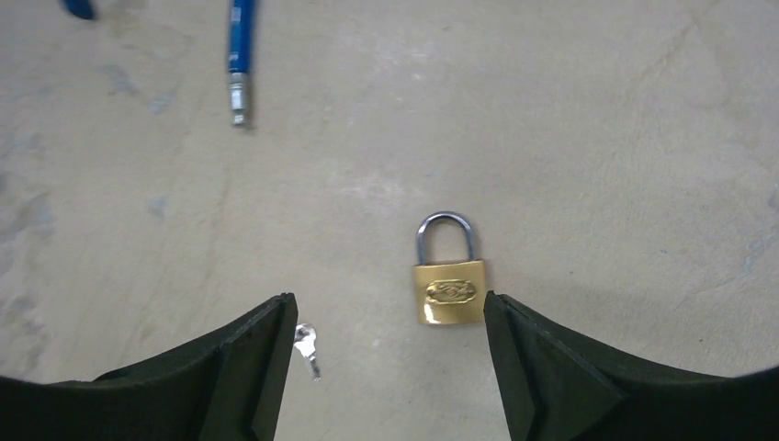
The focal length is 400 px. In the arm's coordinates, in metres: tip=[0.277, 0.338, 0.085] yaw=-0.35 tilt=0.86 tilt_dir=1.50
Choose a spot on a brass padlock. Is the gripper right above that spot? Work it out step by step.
Brass padlock: at (450, 284)
Spot straight below the gripper: (428, 276)
Error right in the picture ≈ 0.012 m
Error up in the picture ≈ -0.004 m
Picture right, in the arm's axes = (cos(yaw), sin(yaw)) = (cos(-0.35), sin(-0.35)) = (0.939, -0.343)
Picture up, in the arm's axes = (-sin(yaw), cos(yaw)) = (0.343, 0.939)
Move = error right × picture right + error up × picture up = 0.012 × (0.939, -0.343) + (-0.004) × (0.343, 0.939) = (0.010, -0.008) m
Goal = tip + move = (0.277, 0.338) + (0.010, -0.008) = (0.287, 0.330) m
Length of the move = √(0.010² + (-0.008)²) = 0.013 m
Lined up (within 0.02 m)? 0.013 < 0.02, so yes
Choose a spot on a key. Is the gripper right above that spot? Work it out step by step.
Key: at (310, 356)
Spot straight below the gripper: (428, 276)
Error right in the picture ≈ -0.075 m
Error up in the picture ≈ -0.052 m
Picture right, in the arm's axes = (cos(yaw), sin(yaw)) = (cos(-0.35), sin(-0.35)) = (0.939, -0.343)
Picture up, in the arm's axes = (-sin(yaw), cos(yaw)) = (0.343, 0.939)
Move = error right × picture right + error up × picture up = -0.075 × (0.939, -0.343) + (-0.052) × (0.343, 0.939) = (-0.088, -0.023) m
Goal = tip + move = (0.277, 0.338) + (-0.088, -0.023) = (0.189, 0.315) m
Length of the move = √((-0.088)² + (-0.023)²) = 0.091 m
Lined up (within 0.02 m)? 0.091 ≥ 0.02, so no
